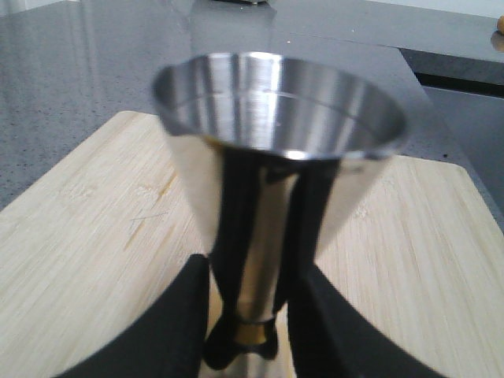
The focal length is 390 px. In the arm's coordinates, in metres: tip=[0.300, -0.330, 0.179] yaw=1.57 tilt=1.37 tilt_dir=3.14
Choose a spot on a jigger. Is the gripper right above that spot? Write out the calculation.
Jigger: pixel (279, 134)
Spot straight below the gripper: (251, 283)
Error right in the image: about 0.005 m
Error up in the image: about 0.009 m
Image right, in the arm's axes = (cos(yaw), sin(yaw)) = (cos(1.57), sin(1.57)) = (0.001, 1.000)
Image up, in the arm's axes = (-sin(yaw), cos(yaw)) = (-1.000, 0.001)
Move = error right * image right + error up * image up = 0.005 * (0.001, 1.000) + 0.009 * (-1.000, 0.001) = (-0.009, 0.005) m
Target = tip + move = (0.300, -0.330) + (-0.009, 0.005) = (0.291, -0.325) m
Distance to move = sqrt((-0.009)^2 + 0.005^2) = 0.010 m
Lined up (within 0.02 m)? 0.010 < 0.02, so yes
